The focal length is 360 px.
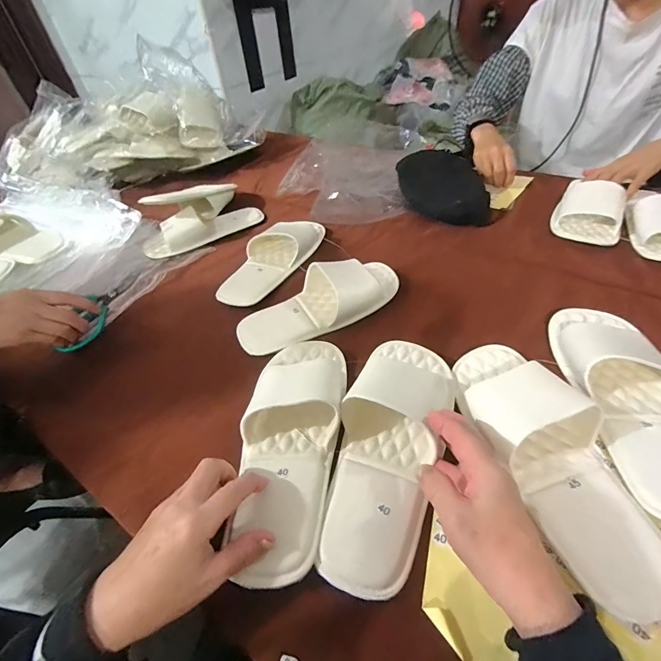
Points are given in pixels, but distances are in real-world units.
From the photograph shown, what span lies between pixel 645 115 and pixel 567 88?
18.2 centimetres

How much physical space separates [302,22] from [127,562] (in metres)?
2.388

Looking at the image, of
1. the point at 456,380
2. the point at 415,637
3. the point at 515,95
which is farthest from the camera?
the point at 515,95

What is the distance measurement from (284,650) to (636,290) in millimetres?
637

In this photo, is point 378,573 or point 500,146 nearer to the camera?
point 378,573

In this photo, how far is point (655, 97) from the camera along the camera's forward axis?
2.560 feet

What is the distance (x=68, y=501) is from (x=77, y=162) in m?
0.811

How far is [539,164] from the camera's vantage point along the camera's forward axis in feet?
3.102

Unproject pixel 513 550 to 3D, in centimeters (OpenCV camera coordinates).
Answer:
(11.5, 13.7, 22.0)

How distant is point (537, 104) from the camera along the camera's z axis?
89.3cm

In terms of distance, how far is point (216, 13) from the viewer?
1.526 metres

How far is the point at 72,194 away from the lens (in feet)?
2.278

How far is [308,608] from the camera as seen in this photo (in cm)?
28.1

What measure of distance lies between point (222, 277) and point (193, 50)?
1558mm

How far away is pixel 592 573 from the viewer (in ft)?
0.911

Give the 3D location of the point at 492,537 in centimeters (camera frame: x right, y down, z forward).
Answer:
(10.4, 13.2, 22.5)

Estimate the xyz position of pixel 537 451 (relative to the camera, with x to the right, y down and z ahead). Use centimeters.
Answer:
(20.0, 11.7, 34.0)

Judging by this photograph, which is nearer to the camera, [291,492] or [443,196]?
[291,492]

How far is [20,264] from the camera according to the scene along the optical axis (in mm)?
640

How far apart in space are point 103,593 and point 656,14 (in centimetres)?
126.1

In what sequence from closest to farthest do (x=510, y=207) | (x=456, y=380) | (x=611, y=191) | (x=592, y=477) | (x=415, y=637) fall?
(x=415, y=637) → (x=592, y=477) → (x=456, y=380) → (x=611, y=191) → (x=510, y=207)

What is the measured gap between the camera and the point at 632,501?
0.308m

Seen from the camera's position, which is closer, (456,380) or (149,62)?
(456,380)
